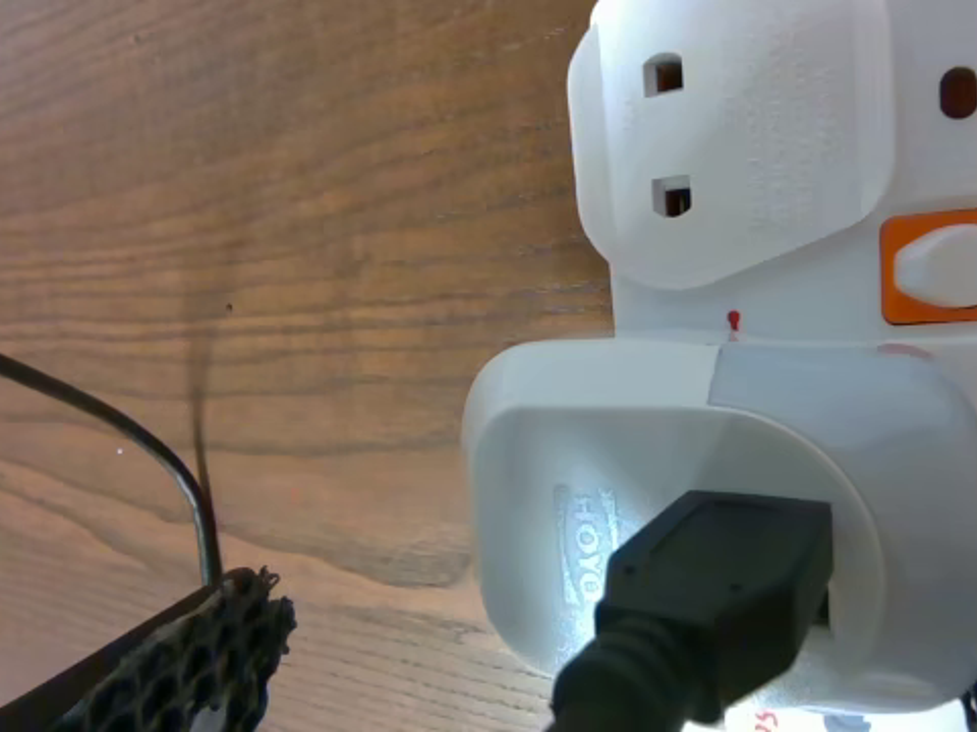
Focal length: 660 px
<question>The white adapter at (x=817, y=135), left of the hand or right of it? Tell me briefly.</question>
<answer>Right, that's it.</answer>
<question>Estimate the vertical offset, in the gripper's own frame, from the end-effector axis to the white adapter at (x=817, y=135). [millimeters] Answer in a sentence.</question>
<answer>It's 62 mm up in the gripper's frame.</answer>
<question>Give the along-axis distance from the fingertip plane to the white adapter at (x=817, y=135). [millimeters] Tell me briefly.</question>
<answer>25 mm or so.</answer>
